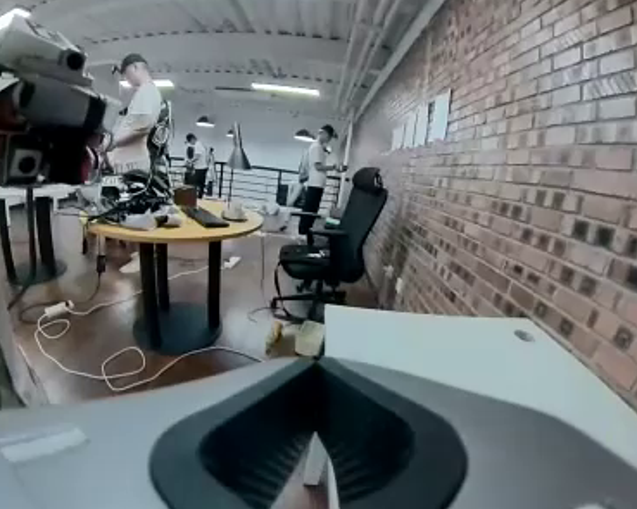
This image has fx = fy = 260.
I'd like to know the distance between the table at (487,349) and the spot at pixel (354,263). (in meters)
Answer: Around 1.198 meters, point to point.
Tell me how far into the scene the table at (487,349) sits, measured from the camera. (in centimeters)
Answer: Roughly 49.2 centimeters.
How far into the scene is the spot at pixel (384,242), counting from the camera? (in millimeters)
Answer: 2224 millimeters, roughly.
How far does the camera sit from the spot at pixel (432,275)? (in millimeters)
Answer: Depth: 1284 millimeters.
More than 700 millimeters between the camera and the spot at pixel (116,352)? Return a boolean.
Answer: true
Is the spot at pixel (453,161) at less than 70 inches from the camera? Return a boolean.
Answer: true
